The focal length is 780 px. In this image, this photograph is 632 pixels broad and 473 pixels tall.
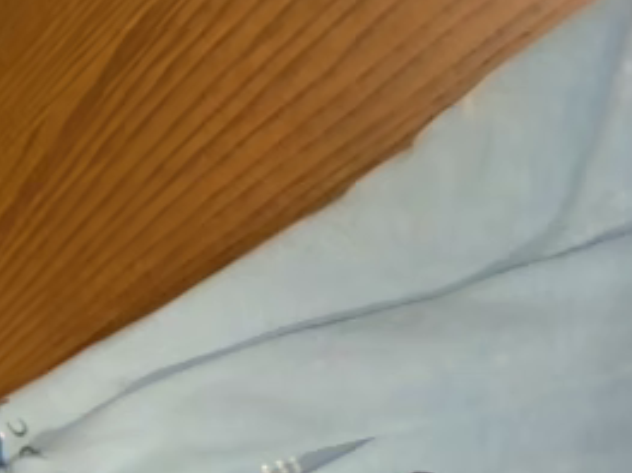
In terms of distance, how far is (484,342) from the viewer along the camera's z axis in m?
0.280

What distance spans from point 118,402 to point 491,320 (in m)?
0.200

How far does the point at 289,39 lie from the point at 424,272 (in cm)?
10.3

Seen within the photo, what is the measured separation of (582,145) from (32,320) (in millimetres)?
303

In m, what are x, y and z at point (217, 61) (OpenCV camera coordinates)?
(-0.042, -0.073, 0.323)

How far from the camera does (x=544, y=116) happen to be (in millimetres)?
252

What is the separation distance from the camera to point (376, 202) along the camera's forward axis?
0.282m

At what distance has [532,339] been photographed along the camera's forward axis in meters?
0.272

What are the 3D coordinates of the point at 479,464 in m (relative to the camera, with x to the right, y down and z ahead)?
(0.057, 0.081, 0.291)

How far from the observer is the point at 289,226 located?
1.044ft

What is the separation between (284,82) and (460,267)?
3.86 inches

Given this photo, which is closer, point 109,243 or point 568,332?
point 568,332

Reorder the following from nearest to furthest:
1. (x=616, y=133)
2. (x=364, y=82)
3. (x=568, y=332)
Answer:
(x=616, y=133) → (x=568, y=332) → (x=364, y=82)

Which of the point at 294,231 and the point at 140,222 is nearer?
the point at 294,231

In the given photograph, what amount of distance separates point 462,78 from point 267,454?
0.583 feet

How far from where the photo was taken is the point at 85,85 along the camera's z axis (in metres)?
0.366

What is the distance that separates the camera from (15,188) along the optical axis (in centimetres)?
40.9

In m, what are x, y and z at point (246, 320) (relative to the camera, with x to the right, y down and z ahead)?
(-0.031, 0.036, 0.331)

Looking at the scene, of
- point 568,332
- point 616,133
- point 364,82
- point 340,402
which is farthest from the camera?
point 340,402

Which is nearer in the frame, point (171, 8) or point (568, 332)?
point (568, 332)

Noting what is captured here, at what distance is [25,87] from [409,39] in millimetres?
216

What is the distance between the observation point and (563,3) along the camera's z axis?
25.1 centimetres

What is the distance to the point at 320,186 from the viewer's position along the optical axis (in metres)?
0.308
